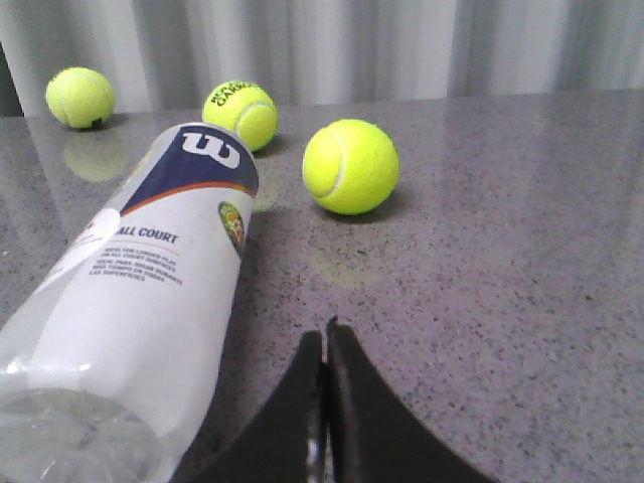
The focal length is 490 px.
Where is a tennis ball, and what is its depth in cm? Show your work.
Location: (349, 163)
Edge pixels: (302, 166), (398, 166)
Apparent size = 398 - 302 = 96 px
True size ≈ 6.4 cm
Depth = focal length * true size / apparent size = 490 * 6.4 / 96 = 32.7 cm
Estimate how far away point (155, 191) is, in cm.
22.3
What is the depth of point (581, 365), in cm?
20.8
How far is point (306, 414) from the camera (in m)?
0.079
